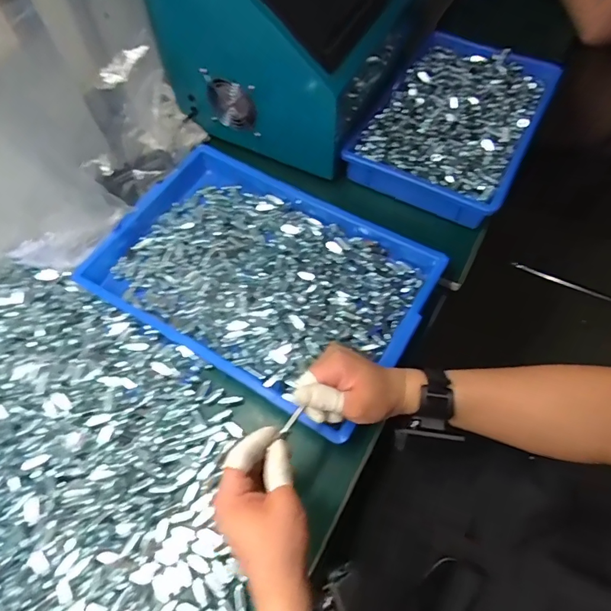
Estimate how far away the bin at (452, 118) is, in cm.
74.3
